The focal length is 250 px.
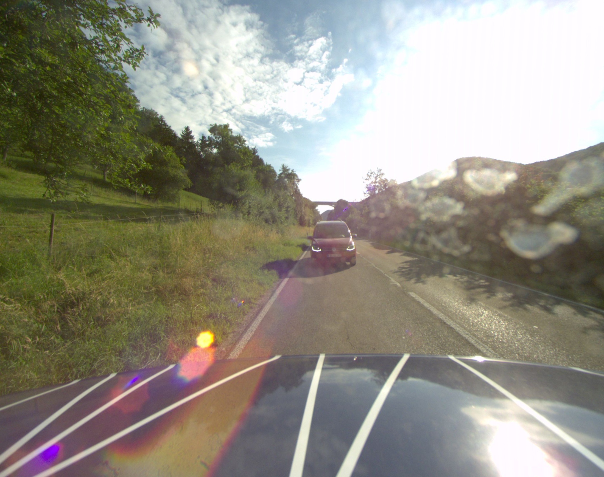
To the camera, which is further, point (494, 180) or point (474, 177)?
point (474, 177)

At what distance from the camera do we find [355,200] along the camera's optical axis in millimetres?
48093

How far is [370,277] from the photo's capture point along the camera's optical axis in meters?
7.77

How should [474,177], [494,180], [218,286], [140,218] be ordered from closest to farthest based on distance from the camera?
[218,286] → [494,180] → [474,177] → [140,218]

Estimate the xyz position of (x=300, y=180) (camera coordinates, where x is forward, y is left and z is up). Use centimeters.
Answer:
(5546, 7, 1307)

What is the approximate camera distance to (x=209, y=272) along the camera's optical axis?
724cm

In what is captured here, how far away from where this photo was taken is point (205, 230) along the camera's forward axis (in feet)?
38.7

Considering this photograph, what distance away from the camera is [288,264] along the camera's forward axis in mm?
10906

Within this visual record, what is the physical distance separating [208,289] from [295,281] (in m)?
2.60

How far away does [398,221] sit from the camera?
1060 inches

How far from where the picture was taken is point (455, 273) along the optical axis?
814cm

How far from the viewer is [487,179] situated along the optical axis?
12.4m

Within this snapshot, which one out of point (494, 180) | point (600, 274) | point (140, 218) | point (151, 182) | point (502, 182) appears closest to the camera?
point (600, 274)

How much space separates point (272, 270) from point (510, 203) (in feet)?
34.0

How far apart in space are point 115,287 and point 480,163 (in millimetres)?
16930

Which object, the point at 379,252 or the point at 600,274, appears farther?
the point at 379,252

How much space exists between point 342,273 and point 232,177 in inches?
566

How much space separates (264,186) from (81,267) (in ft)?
76.5

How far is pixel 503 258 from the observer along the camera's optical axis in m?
12.2

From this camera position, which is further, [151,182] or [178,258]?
[151,182]

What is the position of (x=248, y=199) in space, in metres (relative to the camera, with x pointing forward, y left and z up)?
(20.08, 4.13, 3.09)

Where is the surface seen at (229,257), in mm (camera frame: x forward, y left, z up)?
(9191, 2528, -684)

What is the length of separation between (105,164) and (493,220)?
42.7 feet
